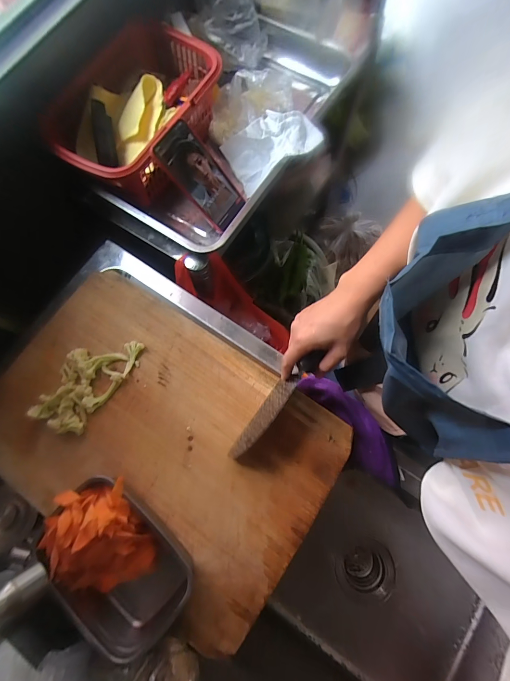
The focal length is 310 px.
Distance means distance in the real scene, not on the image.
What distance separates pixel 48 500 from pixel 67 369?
0.180 meters

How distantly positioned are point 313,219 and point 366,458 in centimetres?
105.8

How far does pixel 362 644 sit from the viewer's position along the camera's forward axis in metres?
0.555

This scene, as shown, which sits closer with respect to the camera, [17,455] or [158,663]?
[158,663]

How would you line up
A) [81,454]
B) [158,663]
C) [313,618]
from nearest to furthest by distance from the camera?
[158,663], [81,454], [313,618]

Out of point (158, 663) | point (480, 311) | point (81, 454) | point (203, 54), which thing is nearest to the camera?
point (480, 311)

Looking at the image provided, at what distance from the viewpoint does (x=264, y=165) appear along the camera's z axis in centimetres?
54.2

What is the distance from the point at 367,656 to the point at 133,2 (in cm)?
110.6

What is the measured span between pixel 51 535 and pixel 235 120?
674mm

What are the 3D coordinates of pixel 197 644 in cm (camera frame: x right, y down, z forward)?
(-7.0, 36.8, 37.7)

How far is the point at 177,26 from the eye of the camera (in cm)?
49.8

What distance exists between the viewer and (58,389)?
44.3 centimetres

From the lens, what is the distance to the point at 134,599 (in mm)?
392

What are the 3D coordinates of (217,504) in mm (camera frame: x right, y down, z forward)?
(-50, 217, 411)

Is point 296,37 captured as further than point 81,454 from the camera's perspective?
Yes

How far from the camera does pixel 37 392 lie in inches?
17.72

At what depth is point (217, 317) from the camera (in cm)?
49.8

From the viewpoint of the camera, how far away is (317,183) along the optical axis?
1067 mm

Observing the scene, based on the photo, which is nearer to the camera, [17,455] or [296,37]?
[17,455]

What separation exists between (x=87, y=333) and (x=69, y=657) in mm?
384

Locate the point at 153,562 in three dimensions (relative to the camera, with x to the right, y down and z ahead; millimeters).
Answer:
(-128, 279, 391)

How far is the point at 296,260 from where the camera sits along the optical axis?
0.900 m

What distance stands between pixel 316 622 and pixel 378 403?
0.461 metres
